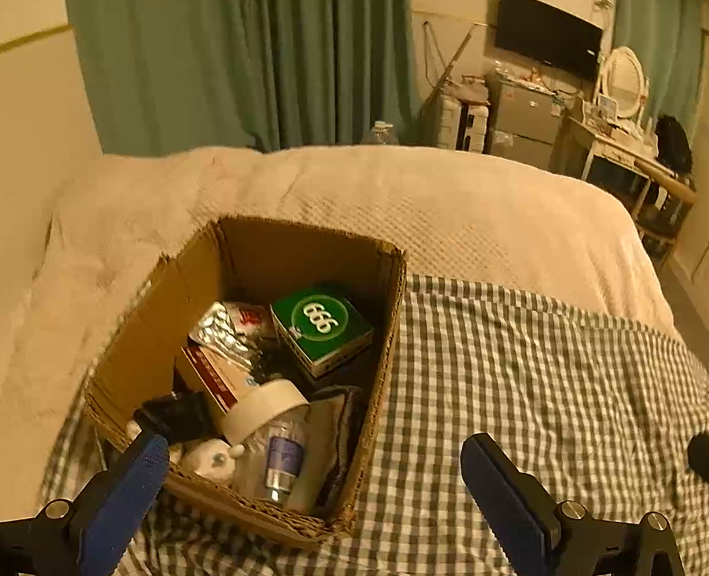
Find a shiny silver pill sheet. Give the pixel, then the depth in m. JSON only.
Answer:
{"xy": [224, 334], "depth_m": 0.381}

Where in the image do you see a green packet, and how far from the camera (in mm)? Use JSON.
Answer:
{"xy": [321, 328], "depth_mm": 356}

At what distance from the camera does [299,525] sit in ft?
0.57

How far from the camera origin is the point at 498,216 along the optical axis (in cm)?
56.6

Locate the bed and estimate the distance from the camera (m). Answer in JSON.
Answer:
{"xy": [414, 198], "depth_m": 0.575}

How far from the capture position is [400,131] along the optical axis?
2.17 metres

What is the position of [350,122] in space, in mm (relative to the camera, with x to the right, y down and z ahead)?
(-4, -1132, 2244)

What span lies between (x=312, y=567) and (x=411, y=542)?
0.314 feet

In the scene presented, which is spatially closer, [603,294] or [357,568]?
[357,568]

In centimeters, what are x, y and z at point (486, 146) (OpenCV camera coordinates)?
(76.9, -82.8, 184.2)

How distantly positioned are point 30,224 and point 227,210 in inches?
19.82

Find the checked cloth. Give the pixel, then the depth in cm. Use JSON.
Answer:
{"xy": [528, 400], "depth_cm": 39.6}

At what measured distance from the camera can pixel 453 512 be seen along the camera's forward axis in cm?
29.0

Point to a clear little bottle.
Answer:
(283, 457)

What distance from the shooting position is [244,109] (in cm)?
184.2

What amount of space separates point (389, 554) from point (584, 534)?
0.916 feet

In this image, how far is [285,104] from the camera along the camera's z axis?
2.17m

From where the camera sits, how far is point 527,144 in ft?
5.82

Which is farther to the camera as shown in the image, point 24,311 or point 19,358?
point 24,311

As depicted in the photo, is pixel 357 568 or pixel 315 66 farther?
pixel 315 66

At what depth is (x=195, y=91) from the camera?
4.177 ft

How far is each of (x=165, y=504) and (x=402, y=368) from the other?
31.1cm
